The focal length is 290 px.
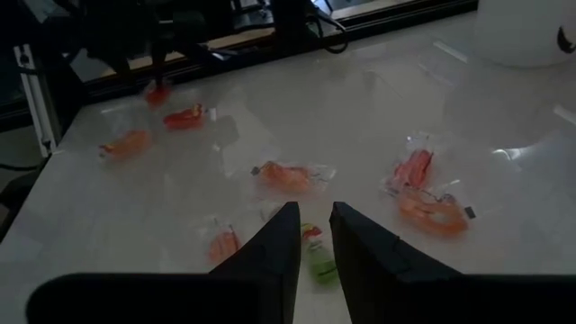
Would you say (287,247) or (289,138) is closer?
(287,247)

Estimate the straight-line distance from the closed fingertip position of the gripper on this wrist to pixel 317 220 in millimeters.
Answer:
131

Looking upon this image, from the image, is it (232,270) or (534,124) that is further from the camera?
(534,124)

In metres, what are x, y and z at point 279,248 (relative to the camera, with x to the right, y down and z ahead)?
(-0.003, 0.020, 0.068)

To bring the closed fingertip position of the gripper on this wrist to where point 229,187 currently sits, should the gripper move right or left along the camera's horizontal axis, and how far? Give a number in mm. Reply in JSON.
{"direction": "left", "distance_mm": 69}

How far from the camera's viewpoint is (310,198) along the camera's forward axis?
10.03 inches

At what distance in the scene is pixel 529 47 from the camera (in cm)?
34.0

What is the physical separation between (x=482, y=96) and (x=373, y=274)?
0.342m

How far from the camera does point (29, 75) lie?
383 millimetres

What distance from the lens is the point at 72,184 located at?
12.39 inches

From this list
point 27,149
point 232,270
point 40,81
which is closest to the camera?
point 232,270

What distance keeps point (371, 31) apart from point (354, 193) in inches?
14.09

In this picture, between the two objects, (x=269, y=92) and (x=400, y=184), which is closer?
(x=400, y=184)

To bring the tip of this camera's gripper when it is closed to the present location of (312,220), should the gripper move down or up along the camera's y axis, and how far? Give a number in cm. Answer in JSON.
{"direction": "down", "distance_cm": 2.8}

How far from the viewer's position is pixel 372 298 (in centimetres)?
6.7

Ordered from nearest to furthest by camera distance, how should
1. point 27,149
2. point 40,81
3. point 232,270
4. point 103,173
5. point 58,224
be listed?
point 232,270, point 58,224, point 103,173, point 40,81, point 27,149

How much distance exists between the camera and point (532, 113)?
294mm

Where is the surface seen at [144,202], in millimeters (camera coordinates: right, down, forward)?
(-141, 38, 280)

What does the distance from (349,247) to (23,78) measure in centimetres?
49.6

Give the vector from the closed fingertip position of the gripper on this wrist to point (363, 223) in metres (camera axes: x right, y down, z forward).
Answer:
(0.010, -0.001, -0.025)

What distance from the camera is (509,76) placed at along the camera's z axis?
0.349 meters

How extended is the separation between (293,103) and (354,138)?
4.17 inches

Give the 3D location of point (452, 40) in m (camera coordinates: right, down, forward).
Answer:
(0.248, -0.188, 0.443)

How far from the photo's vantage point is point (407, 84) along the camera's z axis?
36.9cm

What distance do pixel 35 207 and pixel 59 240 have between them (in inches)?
2.77

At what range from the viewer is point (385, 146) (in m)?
0.290
